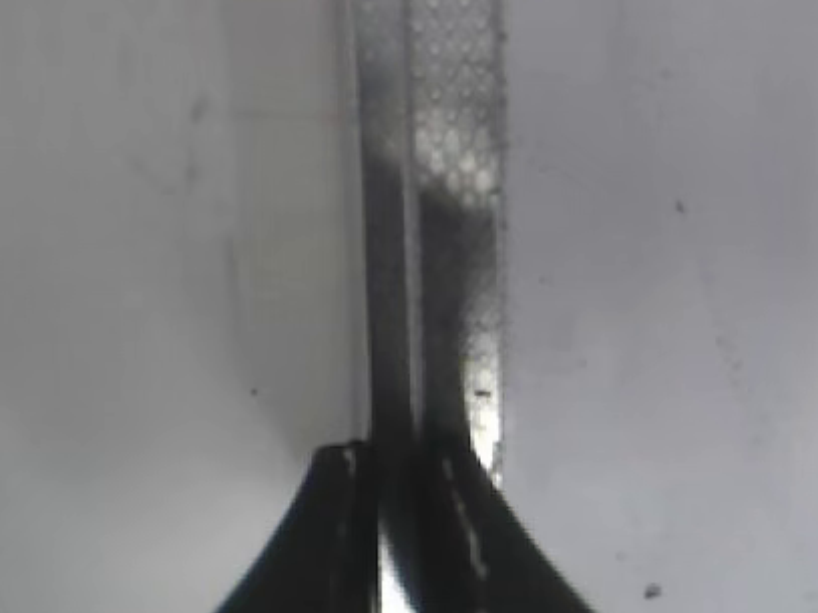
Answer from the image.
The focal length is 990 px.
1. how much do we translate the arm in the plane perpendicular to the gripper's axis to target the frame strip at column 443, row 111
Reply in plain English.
0.3 in right and 1.9 in up in the gripper's own frame.
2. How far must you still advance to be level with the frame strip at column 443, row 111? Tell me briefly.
The frame strip at column 443, row 111: 0.3 in.
